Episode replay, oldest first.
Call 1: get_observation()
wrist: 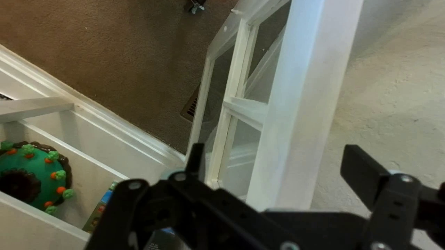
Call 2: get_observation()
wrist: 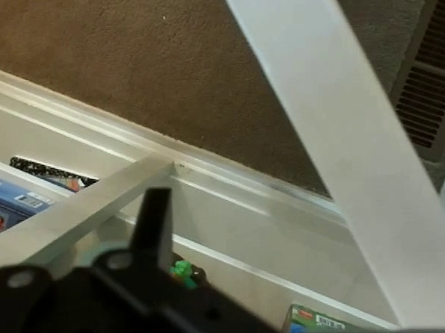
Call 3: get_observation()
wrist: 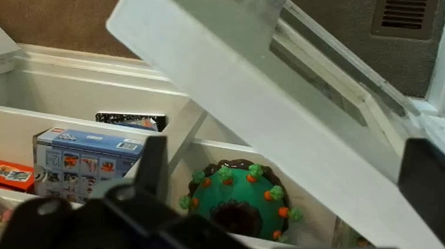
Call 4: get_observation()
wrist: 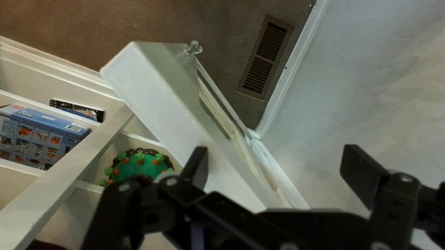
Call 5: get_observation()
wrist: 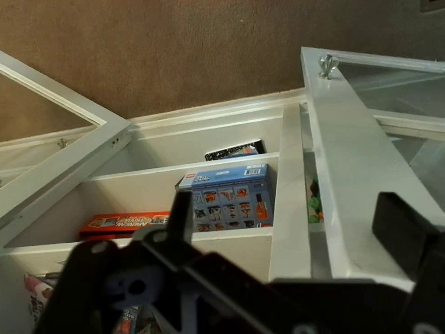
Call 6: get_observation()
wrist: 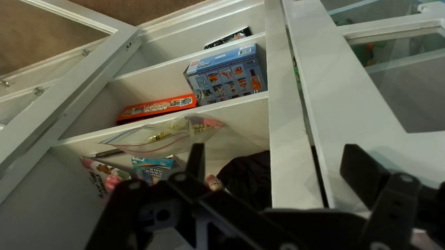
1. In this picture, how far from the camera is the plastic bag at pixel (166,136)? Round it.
I'd say 40 centimeters.
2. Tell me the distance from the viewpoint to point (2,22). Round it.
Somewhere near 114 centimeters.
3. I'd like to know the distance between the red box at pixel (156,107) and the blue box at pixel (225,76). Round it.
Roughly 25 centimeters.
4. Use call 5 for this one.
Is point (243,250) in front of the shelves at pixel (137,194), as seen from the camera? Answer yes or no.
Yes.
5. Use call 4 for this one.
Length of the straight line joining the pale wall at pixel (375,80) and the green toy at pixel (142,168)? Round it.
I'd say 65 centimeters.
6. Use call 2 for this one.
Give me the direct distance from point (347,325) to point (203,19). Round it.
Roughly 67 centimeters in a straight line.
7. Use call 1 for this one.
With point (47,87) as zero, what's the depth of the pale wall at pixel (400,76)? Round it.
I'd say -53 centimeters.
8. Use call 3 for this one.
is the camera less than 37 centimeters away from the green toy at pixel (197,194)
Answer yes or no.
No.
